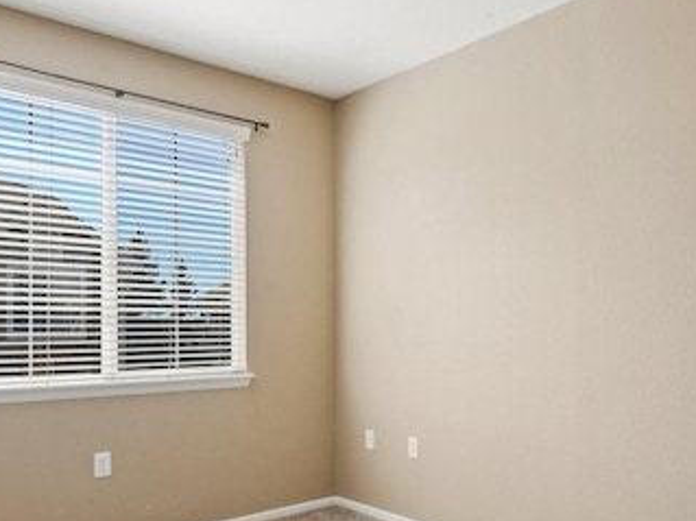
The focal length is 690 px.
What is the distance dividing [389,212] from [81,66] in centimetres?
169

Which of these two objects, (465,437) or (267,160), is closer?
(465,437)

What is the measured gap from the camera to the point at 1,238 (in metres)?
3.27

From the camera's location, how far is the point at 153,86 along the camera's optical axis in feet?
12.5

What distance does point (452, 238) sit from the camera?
3.61 meters

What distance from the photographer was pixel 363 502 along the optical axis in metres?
4.05

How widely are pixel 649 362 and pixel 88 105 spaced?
2.84m

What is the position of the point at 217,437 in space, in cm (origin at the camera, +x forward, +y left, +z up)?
(383, 71, -98)

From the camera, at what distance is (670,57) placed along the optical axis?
268 centimetres

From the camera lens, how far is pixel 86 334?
3.48 metres

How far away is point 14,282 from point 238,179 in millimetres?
1299

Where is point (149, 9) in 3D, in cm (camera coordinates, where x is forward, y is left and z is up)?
(337, 87, 111)

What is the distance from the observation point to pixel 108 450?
3.47 meters

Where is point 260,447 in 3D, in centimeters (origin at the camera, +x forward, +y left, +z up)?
(398, 49, -109)

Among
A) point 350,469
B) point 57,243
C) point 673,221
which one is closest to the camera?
point 673,221

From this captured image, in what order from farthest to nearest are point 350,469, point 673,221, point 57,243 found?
point 350,469 > point 57,243 > point 673,221

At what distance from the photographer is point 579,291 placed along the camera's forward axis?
294cm

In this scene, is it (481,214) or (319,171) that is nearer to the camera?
(481,214)

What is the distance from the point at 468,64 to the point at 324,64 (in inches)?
32.0

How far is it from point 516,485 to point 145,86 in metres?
2.73

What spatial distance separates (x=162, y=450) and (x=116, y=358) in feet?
1.74

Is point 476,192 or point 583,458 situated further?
point 476,192

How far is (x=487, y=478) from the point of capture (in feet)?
10.8
